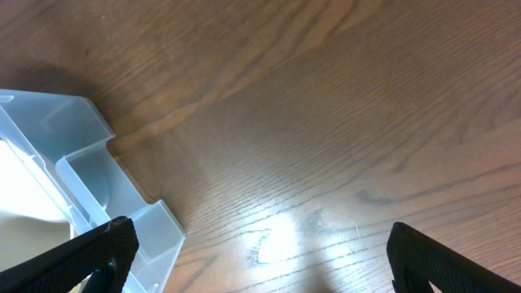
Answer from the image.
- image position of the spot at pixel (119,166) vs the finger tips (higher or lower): higher
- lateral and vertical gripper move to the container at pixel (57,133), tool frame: left by 211 millimetres, down by 31 millimetres
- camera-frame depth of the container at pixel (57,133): 274 millimetres
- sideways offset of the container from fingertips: left by 211 millimetres
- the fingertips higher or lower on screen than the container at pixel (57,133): lower
